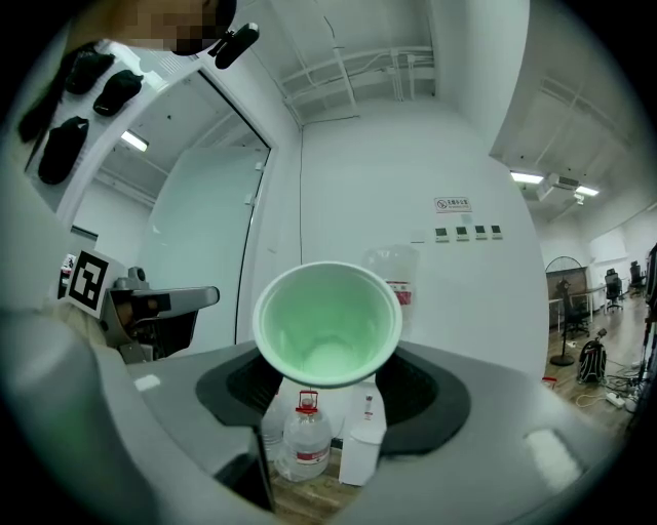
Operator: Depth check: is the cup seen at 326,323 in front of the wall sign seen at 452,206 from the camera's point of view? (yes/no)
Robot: Yes.
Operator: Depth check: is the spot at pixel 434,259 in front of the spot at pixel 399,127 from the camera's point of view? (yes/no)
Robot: Yes.
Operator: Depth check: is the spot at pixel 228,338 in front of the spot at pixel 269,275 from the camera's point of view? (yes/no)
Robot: Yes.
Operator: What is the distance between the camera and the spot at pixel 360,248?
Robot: 100.5 centimeters.
